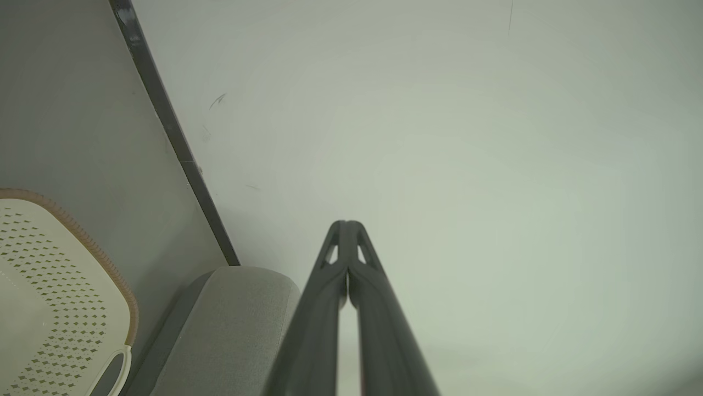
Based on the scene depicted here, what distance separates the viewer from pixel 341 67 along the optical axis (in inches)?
27.16

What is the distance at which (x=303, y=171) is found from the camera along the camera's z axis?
84.4 centimetres

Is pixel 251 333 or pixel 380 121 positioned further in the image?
pixel 380 121

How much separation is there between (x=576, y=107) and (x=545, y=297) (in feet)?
2.595

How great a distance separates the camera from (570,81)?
2.240 feet

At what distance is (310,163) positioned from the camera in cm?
83.0

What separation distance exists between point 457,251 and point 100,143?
1079 mm

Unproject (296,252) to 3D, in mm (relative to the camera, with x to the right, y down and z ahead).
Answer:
(-206, 159, 1017)

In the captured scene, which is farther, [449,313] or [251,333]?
[449,313]

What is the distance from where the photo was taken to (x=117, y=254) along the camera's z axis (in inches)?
23.80

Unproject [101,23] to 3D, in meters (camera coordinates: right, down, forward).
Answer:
(-0.562, -0.419, 0.566)

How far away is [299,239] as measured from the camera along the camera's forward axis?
3.231 feet

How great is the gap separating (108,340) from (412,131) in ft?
2.614

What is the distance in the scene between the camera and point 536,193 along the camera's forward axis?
86.3cm

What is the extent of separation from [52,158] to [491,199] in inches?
43.06

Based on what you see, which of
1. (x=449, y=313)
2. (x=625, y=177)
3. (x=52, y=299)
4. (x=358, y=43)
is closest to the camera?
(x=52, y=299)

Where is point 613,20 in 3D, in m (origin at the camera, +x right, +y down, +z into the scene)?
(0.638, -0.461, 0.606)

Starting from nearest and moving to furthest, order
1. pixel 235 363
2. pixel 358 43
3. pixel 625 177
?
1. pixel 235 363
2. pixel 358 43
3. pixel 625 177

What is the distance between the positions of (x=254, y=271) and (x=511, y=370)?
1.482 metres

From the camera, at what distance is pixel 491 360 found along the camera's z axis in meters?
1.371

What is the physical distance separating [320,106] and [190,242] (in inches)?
23.85

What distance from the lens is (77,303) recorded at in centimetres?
40.3

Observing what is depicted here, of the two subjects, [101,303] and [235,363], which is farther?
[235,363]
